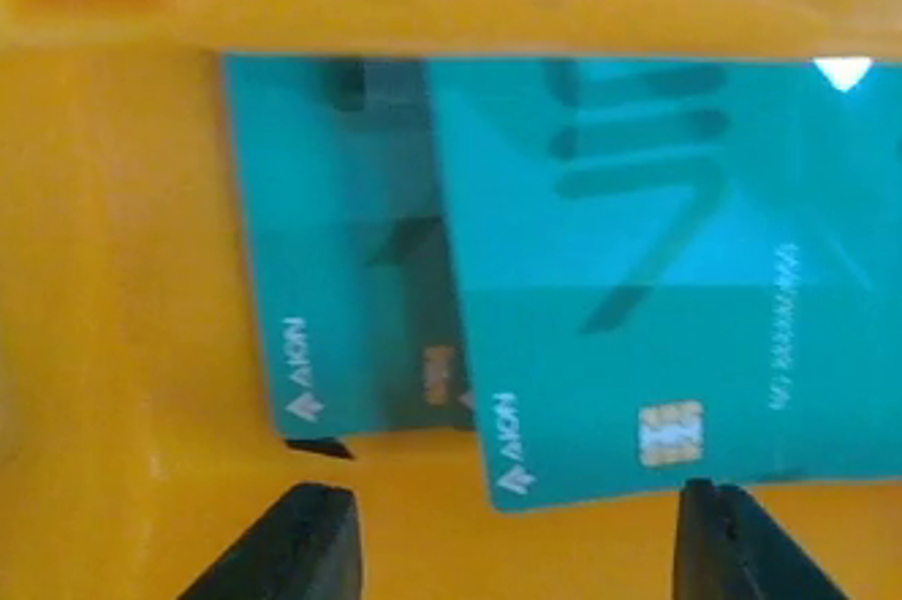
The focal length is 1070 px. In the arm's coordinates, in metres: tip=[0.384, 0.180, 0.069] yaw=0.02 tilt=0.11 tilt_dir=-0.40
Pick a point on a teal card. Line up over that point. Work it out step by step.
Teal card: pixel (335, 131)
Spot straight below the gripper: (490, 296)
Gap right in the picture ≈ -0.018 m
Gap up in the picture ≈ 0.017 m
Picture right, in the arm's axes = (cos(yaw), sin(yaw)) = (cos(0.02), sin(0.02)) = (1.000, 0.020)
Picture up, in the arm's axes = (-sin(yaw), cos(yaw)) = (-0.020, 1.000)
Move = gap right * picture right + gap up * picture up = -0.018 * (1.000, 0.020) + 0.017 * (-0.020, 1.000) = (-0.018, 0.017) m
Target = tip + move = (0.384, 0.180) + (-0.018, 0.017) = (0.366, 0.197) m
Length of the move = sqrt((-0.018)^2 + 0.017^2) = 0.025 m
Lined up already (within 0.02 m)? 0.025 >= 0.02, so no
